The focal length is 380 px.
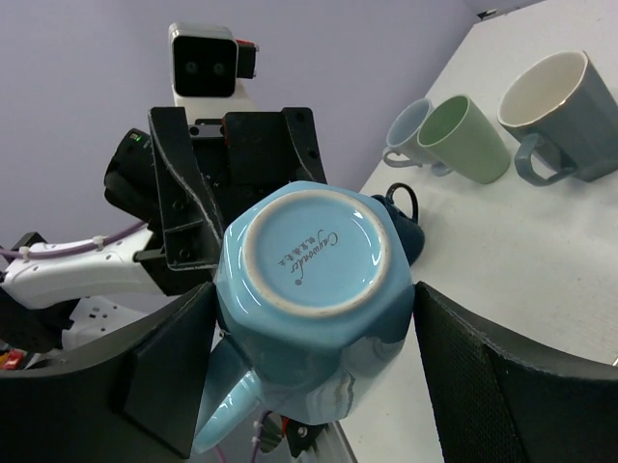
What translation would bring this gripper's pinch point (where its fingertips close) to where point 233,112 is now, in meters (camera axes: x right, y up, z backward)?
(-0.053, 0.099, -0.097)

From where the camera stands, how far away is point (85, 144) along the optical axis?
68.0cm

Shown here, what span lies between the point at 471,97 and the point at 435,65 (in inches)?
8.66

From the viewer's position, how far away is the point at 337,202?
12.8cm

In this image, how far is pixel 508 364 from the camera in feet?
0.234

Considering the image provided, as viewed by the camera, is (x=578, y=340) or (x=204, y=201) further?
(x=578, y=340)

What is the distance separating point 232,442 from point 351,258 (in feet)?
2.259

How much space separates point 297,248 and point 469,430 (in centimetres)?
6.7

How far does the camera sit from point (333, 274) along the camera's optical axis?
0.117 meters

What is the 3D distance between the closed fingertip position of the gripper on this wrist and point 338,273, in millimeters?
34

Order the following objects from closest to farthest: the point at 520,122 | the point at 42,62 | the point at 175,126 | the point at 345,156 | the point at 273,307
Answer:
the point at 273,307 < the point at 175,126 < the point at 520,122 < the point at 42,62 < the point at 345,156

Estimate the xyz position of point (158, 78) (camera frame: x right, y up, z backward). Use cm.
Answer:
(-28.5, 28.7, -68.0)

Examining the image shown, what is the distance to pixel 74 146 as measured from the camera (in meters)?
0.677

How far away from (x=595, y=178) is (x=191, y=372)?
0.421 meters

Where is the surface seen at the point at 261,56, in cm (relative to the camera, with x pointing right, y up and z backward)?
(-10.5, 34.2, -71.4)

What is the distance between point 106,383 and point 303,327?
53mm

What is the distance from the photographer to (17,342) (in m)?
0.441

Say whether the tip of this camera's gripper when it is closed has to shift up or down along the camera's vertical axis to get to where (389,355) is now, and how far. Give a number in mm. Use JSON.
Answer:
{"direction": "down", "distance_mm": 22}

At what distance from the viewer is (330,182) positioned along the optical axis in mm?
824

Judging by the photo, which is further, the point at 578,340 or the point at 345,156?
the point at 345,156

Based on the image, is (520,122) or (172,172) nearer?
(172,172)

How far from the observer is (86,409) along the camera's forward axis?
62mm

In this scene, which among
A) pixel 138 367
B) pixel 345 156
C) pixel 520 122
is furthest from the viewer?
pixel 345 156

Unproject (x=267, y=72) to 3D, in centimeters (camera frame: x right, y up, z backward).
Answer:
(-9.4, 31.6, -72.6)

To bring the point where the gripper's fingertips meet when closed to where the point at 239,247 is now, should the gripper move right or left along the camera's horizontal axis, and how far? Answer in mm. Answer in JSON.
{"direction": "left", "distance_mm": 23}

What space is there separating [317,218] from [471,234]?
40.3cm

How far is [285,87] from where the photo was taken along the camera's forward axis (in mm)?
742
